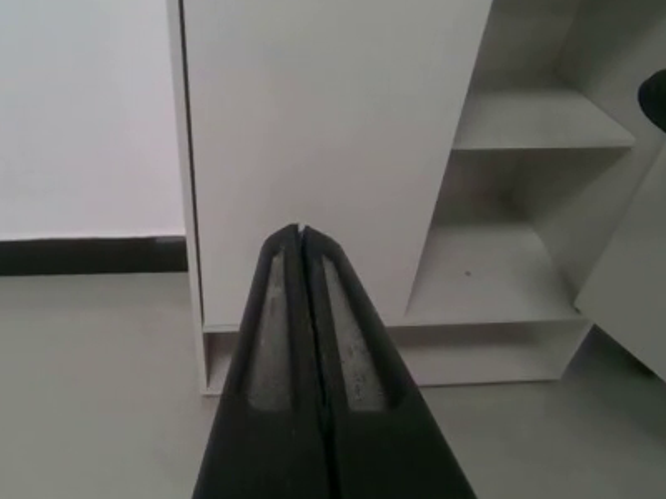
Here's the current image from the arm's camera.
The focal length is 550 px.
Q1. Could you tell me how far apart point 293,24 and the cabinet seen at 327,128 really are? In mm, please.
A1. They're about 87mm apart.

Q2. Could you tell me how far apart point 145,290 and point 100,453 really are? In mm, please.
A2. They're about 243mm apart.

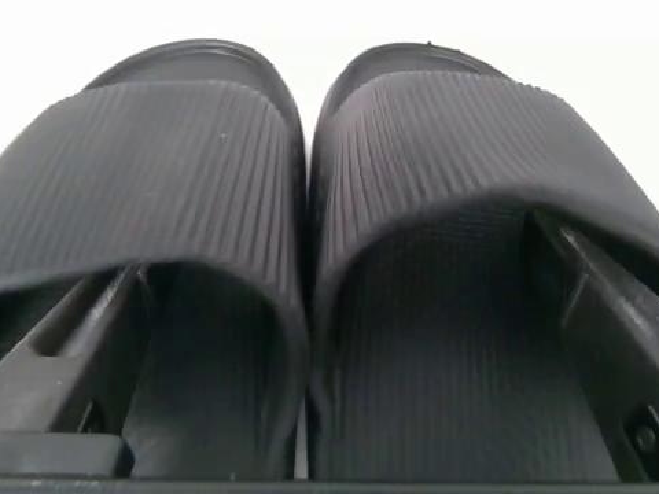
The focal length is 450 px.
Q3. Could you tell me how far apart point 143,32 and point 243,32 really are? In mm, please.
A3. They're about 37mm apart.

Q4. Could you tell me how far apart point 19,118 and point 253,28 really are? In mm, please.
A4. They're about 99mm apart.

